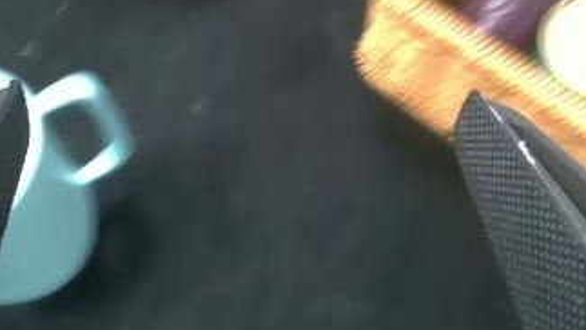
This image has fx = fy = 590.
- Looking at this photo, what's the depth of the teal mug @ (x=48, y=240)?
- 22.9 centimetres
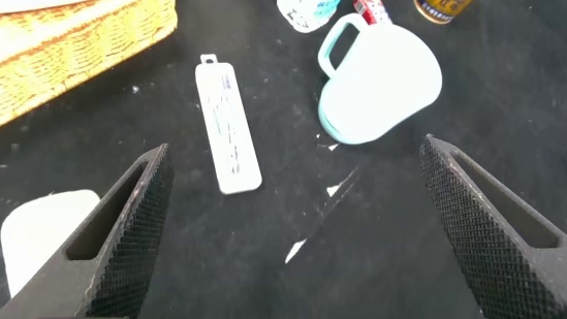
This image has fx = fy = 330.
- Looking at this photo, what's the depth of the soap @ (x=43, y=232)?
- 20.9 centimetres
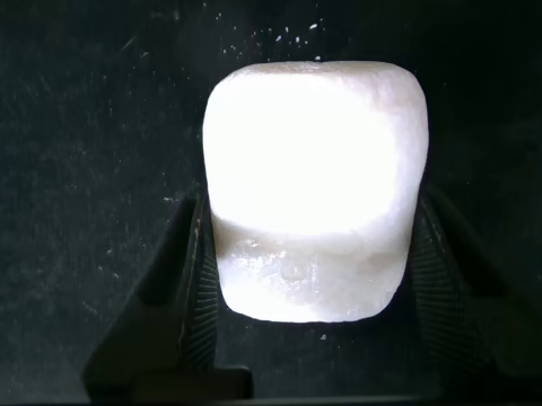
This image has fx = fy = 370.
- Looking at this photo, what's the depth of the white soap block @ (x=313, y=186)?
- 10.0 centimetres
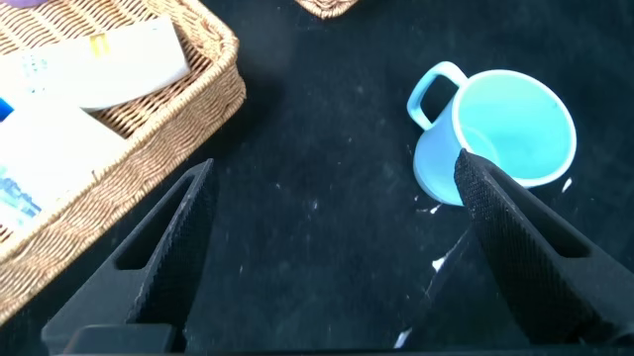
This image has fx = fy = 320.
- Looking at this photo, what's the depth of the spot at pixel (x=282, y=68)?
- 30.8 centimetres
